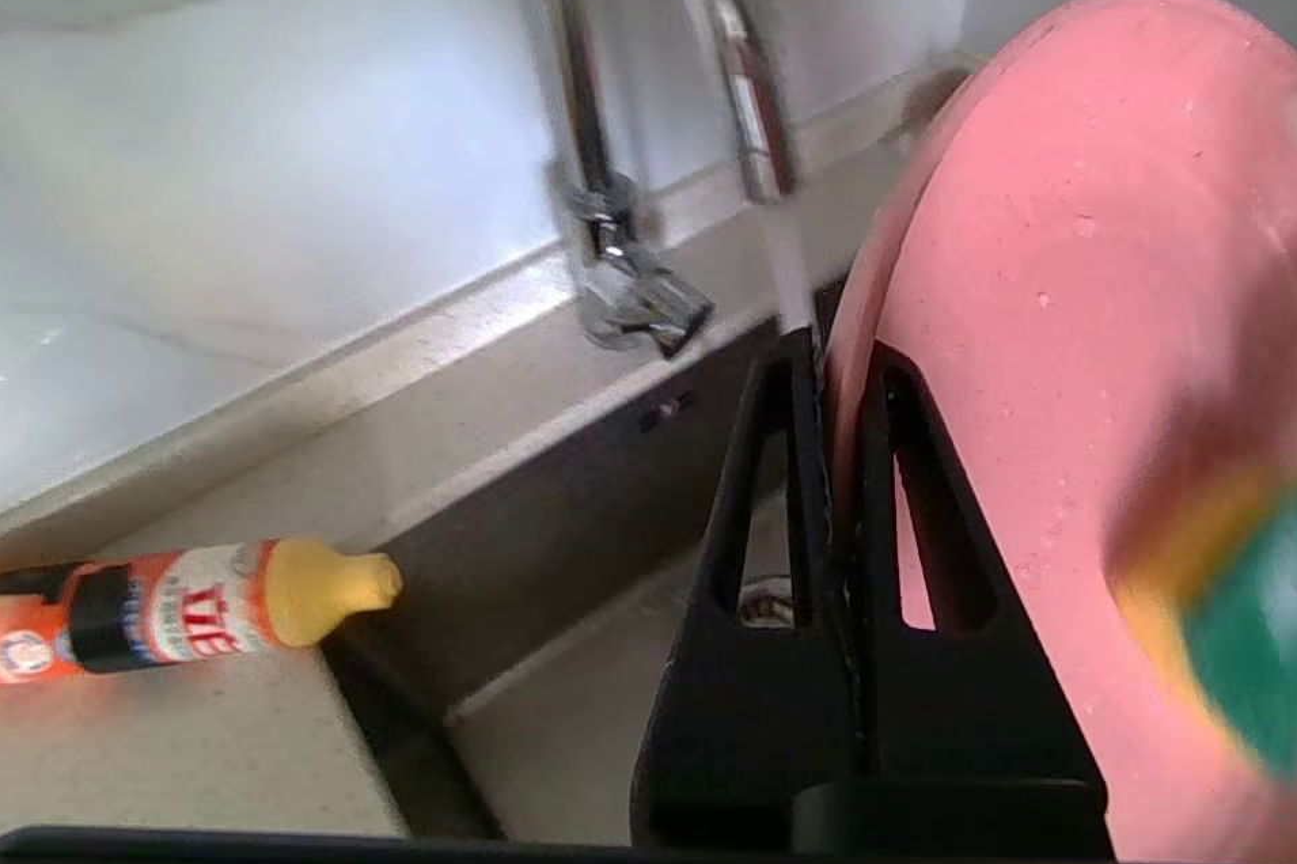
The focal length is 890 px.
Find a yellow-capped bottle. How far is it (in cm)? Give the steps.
Position in the image: (125, 613)
Edges: (126, 559), (140, 668)
Apparent size = √((140 - 126)² + (668 - 559)²) = 110 px
Physical size ≈ 5.0 cm
Distance = focal length · physical size / apparent size = 890 · 5.0 / 110 = 40.5 cm
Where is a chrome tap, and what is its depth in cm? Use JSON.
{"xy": [736, 65], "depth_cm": 28.2}
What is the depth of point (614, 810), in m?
0.581
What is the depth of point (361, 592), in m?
0.406
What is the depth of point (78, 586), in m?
0.400
